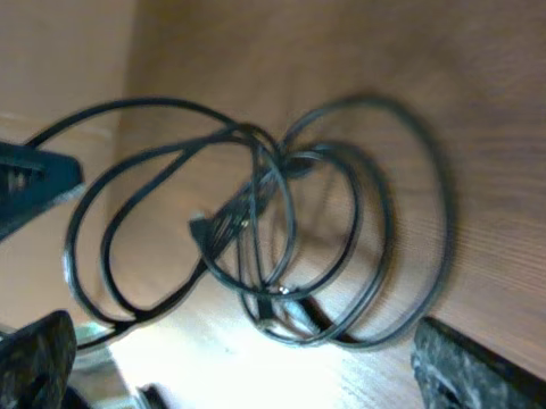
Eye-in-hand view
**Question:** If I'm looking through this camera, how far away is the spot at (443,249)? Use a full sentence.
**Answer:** Measured from the camera, the spot at (443,249) is 20.1 cm away.

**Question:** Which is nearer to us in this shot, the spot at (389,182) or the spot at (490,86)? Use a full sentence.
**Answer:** Of the spot at (389,182) and the spot at (490,86), nearest the camera position is the spot at (490,86).

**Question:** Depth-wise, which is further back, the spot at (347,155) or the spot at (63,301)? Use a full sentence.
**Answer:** Between the spot at (347,155) and the spot at (63,301), the object deeper in the scene is the spot at (63,301).

